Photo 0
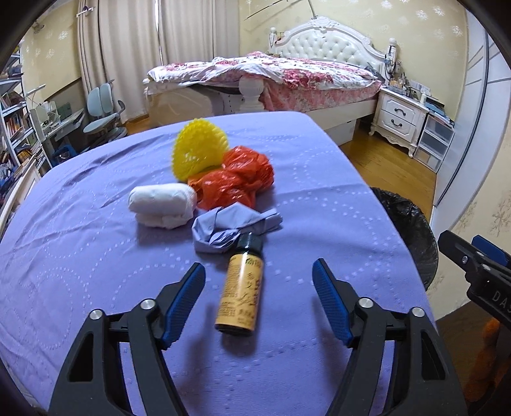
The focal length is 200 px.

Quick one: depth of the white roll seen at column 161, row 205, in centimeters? 14.9
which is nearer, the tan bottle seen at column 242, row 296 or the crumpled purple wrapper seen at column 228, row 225 tan bottle
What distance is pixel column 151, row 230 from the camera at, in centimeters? 16.8
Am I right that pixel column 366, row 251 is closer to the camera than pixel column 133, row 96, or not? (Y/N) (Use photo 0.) Y.
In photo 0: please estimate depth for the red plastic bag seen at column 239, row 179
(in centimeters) 16.2
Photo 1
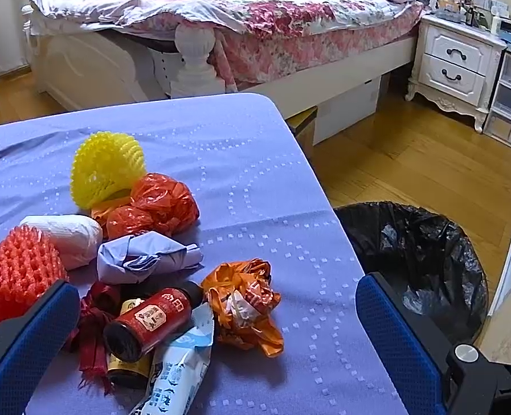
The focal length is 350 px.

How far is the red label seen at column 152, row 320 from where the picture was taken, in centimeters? 16.3
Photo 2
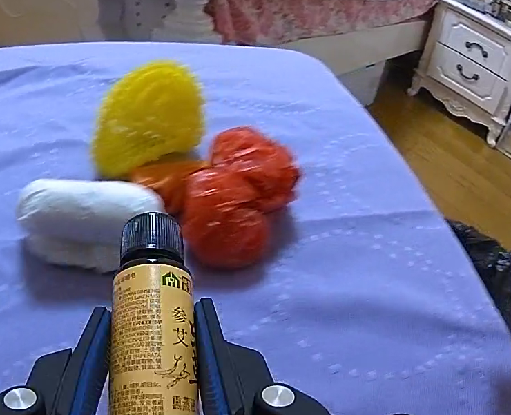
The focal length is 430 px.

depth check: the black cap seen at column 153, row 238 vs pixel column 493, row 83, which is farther pixel column 493, row 83
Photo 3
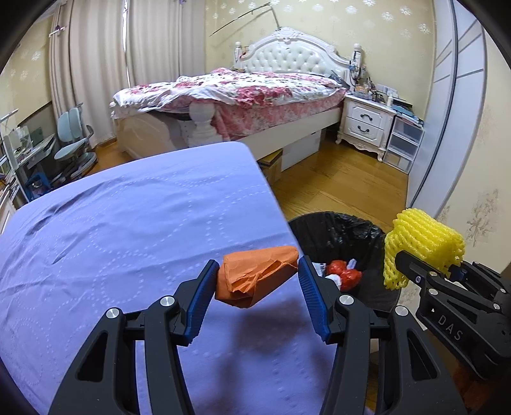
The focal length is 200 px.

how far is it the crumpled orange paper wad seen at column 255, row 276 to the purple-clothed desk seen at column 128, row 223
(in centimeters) 19.7
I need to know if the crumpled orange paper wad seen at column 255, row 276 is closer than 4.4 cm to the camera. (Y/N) N.
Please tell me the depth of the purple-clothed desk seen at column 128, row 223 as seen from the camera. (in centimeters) 21.1
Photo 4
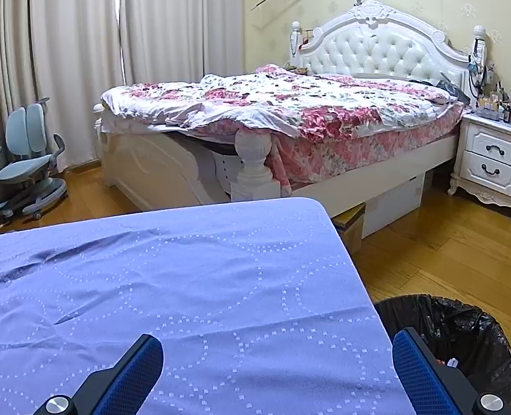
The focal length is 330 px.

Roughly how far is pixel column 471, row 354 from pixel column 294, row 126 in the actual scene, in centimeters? 67.2
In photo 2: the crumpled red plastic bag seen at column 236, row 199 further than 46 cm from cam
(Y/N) N.
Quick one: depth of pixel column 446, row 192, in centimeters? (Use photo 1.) 129.5
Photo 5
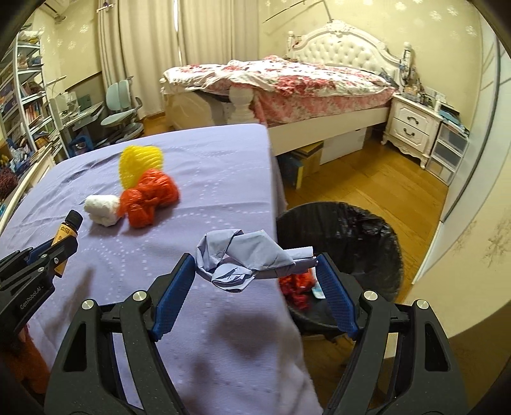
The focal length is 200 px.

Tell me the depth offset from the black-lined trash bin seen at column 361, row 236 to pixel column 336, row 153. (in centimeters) 98.9
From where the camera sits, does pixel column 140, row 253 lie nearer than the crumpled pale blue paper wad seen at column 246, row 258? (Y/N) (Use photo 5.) N.
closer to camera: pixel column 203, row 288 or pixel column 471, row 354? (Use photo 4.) pixel column 203, row 288
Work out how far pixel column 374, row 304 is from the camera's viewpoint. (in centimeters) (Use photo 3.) 28.3
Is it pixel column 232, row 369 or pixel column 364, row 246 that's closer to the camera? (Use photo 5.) pixel column 232, row 369
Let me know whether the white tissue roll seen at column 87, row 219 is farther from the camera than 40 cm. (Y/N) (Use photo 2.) N.
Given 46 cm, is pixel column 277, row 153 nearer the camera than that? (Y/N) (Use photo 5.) N.
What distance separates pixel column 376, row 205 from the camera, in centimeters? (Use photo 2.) 26.0
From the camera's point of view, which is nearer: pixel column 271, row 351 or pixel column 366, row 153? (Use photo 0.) pixel column 271, row 351
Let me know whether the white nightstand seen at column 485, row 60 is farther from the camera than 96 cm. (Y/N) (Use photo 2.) Y.
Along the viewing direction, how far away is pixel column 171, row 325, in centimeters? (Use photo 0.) 6.6
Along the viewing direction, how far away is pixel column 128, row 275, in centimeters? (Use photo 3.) 15.9
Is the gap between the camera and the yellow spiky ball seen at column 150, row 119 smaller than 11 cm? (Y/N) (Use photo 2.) N.
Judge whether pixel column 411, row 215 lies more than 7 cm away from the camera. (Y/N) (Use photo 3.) Y.
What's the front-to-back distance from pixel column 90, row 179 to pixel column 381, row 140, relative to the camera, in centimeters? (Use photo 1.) 131.0
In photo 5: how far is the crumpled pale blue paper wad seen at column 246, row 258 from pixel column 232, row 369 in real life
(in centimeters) 8.6
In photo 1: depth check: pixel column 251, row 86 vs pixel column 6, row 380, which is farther pixel column 251, row 86
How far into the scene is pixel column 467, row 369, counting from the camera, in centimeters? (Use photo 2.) 18.2
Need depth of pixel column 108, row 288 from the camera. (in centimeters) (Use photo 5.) 14.3
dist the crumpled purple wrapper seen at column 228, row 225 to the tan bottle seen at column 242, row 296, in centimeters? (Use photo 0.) 5.7
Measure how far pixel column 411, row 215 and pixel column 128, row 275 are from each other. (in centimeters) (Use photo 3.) 26.9
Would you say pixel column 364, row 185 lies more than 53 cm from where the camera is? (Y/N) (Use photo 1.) Y.
